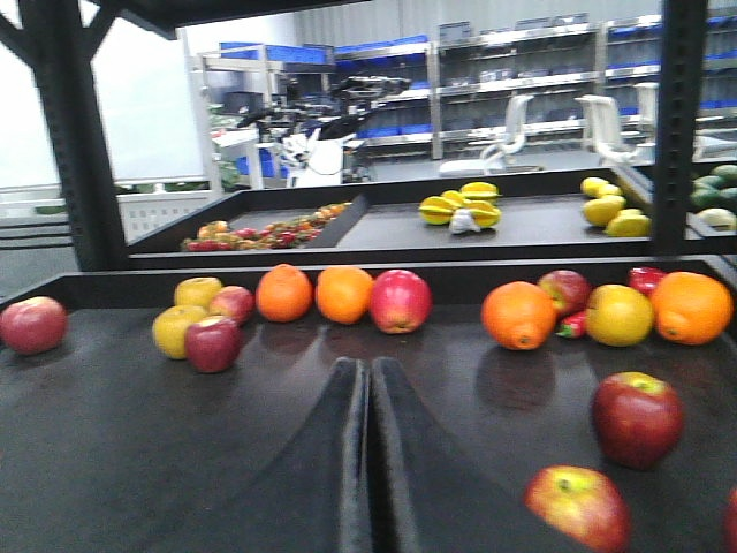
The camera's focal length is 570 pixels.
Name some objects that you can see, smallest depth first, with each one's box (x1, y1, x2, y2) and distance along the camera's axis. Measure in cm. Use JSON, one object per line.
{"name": "black display tray", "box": [0, 257, 737, 553], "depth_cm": 8.6}
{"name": "red apple", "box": [523, 465, 631, 553], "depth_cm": 39.3}
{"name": "red apple", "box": [591, 371, 684, 470], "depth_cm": 50.3}
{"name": "orange fruit", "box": [649, 272, 735, 346], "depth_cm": 71.4}
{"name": "yellow lemon", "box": [585, 285, 654, 347], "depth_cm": 72.8}
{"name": "orange fruit", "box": [481, 281, 557, 350], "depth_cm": 74.4}
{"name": "red apple", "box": [185, 316, 243, 373], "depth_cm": 78.2}
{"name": "red apple", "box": [537, 270, 592, 318], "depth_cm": 82.4}
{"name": "red apple", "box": [370, 270, 433, 334], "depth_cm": 83.2}
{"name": "yellow lemon", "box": [152, 305, 208, 359], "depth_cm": 83.7}
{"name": "orange fruit", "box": [316, 265, 373, 325], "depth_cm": 88.9}
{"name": "red apple", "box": [0, 296, 68, 355], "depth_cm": 90.3}
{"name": "orange fruit", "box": [254, 264, 313, 323], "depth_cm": 92.7}
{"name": "red apple", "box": [208, 286, 254, 325], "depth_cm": 94.1}
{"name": "yellow apple", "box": [174, 276, 223, 309], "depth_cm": 97.6}
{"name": "yellow lemon", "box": [583, 196, 626, 227], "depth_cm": 128.9}
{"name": "black display tray", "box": [129, 167, 651, 270], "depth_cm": 145.1}
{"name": "yellow lemon", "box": [580, 177, 610, 198], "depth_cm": 156.2}

